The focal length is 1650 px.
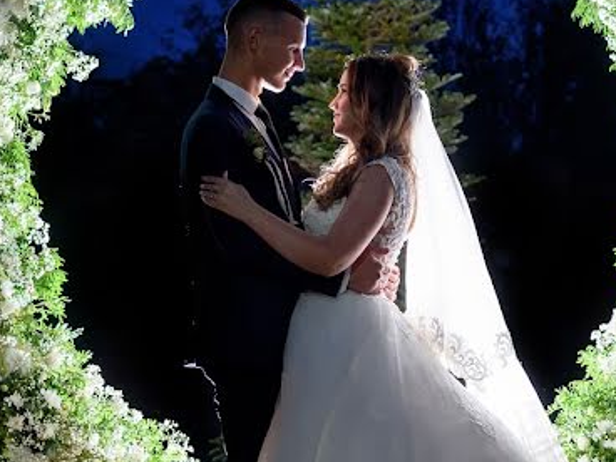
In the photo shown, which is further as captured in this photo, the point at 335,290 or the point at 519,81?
the point at 519,81

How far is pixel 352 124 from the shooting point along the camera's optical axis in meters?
5.73

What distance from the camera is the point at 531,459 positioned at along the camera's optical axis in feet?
18.8

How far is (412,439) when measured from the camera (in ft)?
17.9

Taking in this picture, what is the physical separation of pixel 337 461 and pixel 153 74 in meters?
15.8

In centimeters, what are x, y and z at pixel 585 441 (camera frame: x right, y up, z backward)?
(108, -82, -641)

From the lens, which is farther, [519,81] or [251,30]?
[519,81]

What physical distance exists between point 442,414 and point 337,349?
1.38 ft

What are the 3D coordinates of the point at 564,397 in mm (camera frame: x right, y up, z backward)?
(1040, -674, -6628)

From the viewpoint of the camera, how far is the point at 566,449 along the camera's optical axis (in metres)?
6.46

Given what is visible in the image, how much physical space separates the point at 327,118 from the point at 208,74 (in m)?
7.49

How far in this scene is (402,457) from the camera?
5413 mm

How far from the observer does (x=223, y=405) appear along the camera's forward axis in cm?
586

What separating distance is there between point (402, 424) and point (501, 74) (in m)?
16.0

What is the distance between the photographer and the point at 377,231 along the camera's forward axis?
5.65 m

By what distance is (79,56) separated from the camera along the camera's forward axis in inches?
267

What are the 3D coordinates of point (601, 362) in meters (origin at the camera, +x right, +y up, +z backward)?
(1.18, -0.53, -6.58)

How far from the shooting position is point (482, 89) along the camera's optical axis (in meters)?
20.9

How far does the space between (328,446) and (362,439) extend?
0.37ft

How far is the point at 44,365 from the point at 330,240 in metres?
1.57
